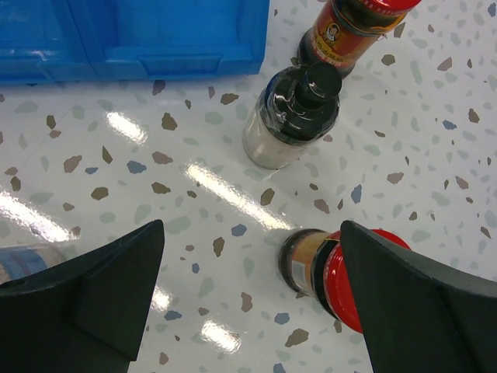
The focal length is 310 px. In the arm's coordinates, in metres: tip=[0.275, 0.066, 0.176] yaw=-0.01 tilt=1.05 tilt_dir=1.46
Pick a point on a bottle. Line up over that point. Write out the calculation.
Bottle: at (296, 110)
Going straight down, the gripper lands at: (225, 235)
Offset right in the picture: about 0.039 m
Offset up in the picture: about 0.085 m
Picture right, in the arm's axes = (cos(yaw), sin(yaw)) = (cos(-0.01), sin(-0.01)) = (1.000, -0.010)
Picture up, in the arm's axes = (-sin(yaw), cos(yaw)) = (0.010, 1.000)
Move = offset right * picture right + offset up * picture up = 0.039 * (1.000, -0.010) + 0.085 * (0.010, 1.000) = (0.040, 0.085) m
New position = tip + move = (0.275, 0.066) + (0.040, 0.085) = (0.315, 0.151) m
Length of the move = sqrt(0.040^2 + 0.085^2) = 0.094 m
Lined up before the move (within 0.02 m)? 0.094 >= 0.02, so no
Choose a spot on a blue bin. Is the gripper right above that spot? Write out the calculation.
Blue bin: at (64, 54)
Going straight down, the gripper lands at: (225, 235)
Offset right in the picture: about -0.141 m
Offset up in the picture: about 0.147 m
Picture right, in the arm's axes = (cos(yaw), sin(yaw)) = (cos(-0.01), sin(-0.01)) = (1.000, -0.010)
Picture up, in the arm's axes = (-sin(yaw), cos(yaw)) = (0.010, 1.000)
Move = offset right * picture right + offset up * picture up = -0.141 * (1.000, -0.010) + 0.147 * (0.010, 1.000) = (-0.140, 0.148) m
New position = tip + move = (0.275, 0.066) + (-0.140, 0.148) = (0.135, 0.214) m
Length of the move = sqrt((-0.140)^2 + 0.148^2) = 0.204 m
Lined up (within 0.02 m)? 0.204 >= 0.02, so no
